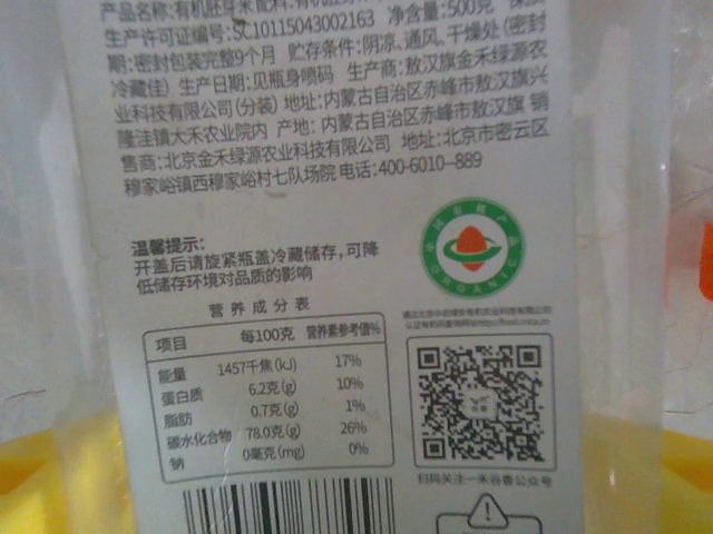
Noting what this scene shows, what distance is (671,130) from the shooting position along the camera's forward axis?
99mm

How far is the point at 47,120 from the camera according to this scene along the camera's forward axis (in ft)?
0.341

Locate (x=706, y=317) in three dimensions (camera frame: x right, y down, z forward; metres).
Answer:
(0.086, 0.012, 0.104)

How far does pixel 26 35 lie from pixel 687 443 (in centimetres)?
15.9

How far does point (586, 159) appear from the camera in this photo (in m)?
0.101

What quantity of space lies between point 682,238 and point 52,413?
0.163 m

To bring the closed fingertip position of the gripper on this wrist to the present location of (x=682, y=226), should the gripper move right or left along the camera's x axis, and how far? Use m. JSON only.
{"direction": "right", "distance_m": 0.077}

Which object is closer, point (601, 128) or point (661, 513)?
point (661, 513)

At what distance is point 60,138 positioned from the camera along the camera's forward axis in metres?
0.104

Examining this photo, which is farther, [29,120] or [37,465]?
[29,120]

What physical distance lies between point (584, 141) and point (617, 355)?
0.052 metres

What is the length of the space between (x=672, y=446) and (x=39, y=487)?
10.0cm

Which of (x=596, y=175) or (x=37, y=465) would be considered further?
(x=596, y=175)

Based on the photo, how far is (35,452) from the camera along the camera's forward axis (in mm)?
72

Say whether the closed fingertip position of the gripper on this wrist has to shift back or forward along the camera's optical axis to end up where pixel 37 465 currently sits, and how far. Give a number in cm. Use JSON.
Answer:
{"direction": "back", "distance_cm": 2.3}

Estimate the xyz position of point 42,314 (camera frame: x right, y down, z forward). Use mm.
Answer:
(-78, 12, 110)

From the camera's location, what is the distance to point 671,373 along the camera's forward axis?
0.106 metres

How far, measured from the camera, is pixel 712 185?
0.100 metres

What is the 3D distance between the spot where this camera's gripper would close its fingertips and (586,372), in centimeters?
6.0

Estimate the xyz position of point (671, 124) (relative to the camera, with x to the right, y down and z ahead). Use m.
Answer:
(0.073, -0.033, 0.099)

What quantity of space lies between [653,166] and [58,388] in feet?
0.514

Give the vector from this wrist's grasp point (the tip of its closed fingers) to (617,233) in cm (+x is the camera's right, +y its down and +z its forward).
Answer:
(6.2, -4.4, 1.0)

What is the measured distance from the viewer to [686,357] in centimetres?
10.6

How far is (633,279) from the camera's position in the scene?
10.4 cm
